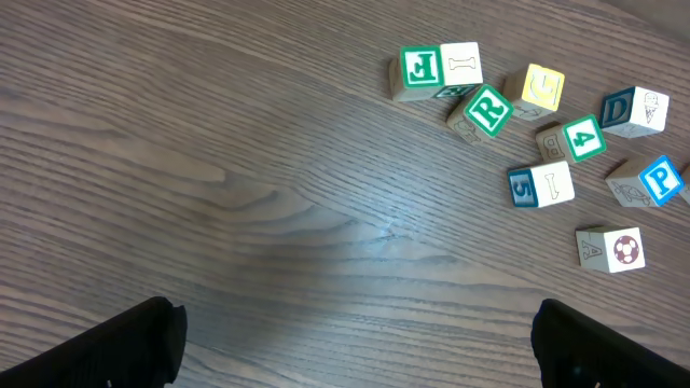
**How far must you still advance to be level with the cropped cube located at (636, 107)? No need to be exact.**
201 mm

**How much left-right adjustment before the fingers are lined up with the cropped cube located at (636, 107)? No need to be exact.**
right 225 mm

